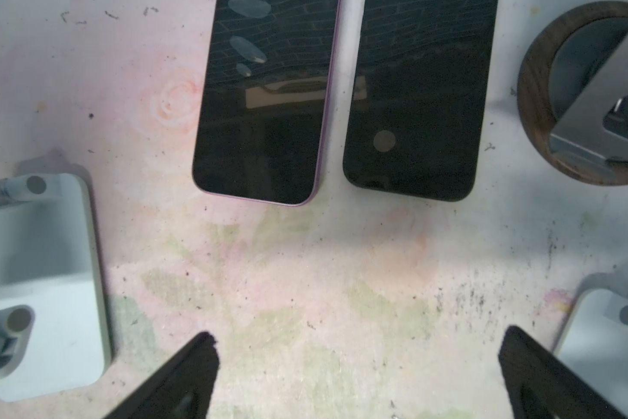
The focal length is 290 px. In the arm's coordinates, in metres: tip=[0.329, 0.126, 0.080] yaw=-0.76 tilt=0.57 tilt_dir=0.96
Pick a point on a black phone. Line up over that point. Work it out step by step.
Black phone: pixel (414, 125)
Spot straight below the gripper: (362, 287)
Offset right in the picture ≈ 0.030 m
Offset up in the picture ≈ 0.082 m
Picture right, in the arm's axes = (cos(yaw), sin(yaw)) = (cos(-0.76), sin(-0.76)) = (0.725, -0.689)
Picture up, in the arm's axes = (-sin(yaw), cos(yaw)) = (0.689, 0.725)
Move = offset right × picture right + offset up × picture up = 0.030 × (0.725, -0.689) + 0.082 × (0.689, 0.725) = (0.078, 0.039) m
Goal = tip + move = (0.329, 0.126) + (0.078, 0.039) = (0.407, 0.165) m
Distance to move = √(0.078² + 0.039²) = 0.087 m
Already lined up (within 0.02 m)? 0.087 ≥ 0.02, so no
